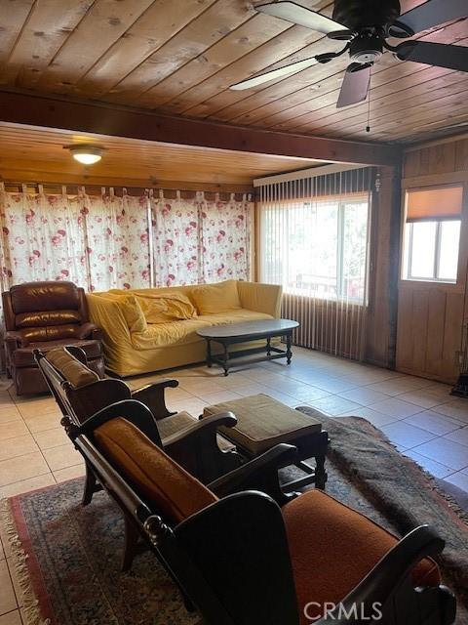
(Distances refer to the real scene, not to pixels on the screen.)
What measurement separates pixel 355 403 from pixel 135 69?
121 inches

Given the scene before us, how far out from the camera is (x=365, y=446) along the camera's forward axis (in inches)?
115

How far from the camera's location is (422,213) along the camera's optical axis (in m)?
4.48

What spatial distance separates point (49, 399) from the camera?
4145 millimetres

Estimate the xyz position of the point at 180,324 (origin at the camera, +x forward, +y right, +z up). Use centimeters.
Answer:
(513, -62, -14)

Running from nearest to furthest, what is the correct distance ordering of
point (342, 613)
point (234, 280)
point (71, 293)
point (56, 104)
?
point (342, 613) < point (56, 104) < point (71, 293) < point (234, 280)

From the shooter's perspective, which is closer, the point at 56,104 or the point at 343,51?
the point at 343,51

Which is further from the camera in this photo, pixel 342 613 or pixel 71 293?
pixel 71 293

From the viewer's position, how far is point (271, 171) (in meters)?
6.09

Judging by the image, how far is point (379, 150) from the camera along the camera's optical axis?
14.4 feet

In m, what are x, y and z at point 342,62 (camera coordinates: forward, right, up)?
(2.32, 0.57, 1.31)

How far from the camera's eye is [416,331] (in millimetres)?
4629

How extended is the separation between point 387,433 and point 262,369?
194 cm

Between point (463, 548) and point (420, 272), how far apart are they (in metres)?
3.11

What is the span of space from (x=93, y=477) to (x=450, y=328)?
351 centimetres

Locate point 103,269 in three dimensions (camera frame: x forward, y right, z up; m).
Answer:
(5.56, -1.64, 0.55)

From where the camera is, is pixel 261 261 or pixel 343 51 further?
pixel 261 261

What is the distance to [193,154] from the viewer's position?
464cm

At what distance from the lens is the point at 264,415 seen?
101 inches

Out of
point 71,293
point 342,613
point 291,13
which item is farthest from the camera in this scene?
point 71,293

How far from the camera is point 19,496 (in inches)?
99.5

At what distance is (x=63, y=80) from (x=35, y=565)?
2.43 meters

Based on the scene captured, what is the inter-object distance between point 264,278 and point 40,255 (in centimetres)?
313
